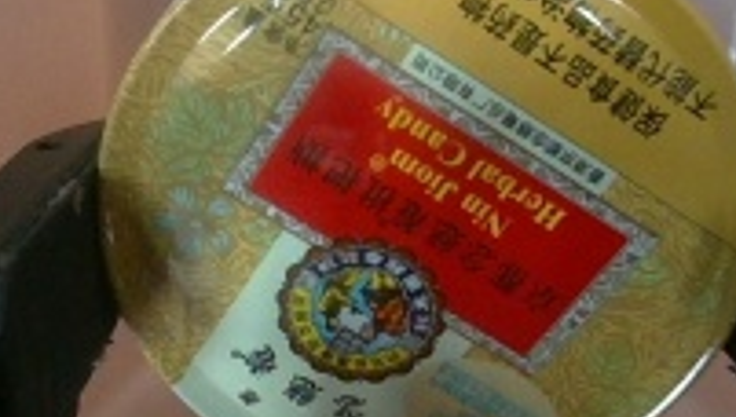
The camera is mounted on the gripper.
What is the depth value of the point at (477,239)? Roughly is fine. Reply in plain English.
The point at (477,239) lies at roughly 3 inches from the camera.
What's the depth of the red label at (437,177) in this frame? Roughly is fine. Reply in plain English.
The red label at (437,177) appears at a camera distance of 3 inches.
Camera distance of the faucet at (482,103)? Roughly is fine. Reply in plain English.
I don't see the faucet anywhere in the frame.
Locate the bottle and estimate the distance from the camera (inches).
I don't see the bottle anywhere in the frame.
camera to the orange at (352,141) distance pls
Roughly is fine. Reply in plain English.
This image doesn't seem to have an orange in it.
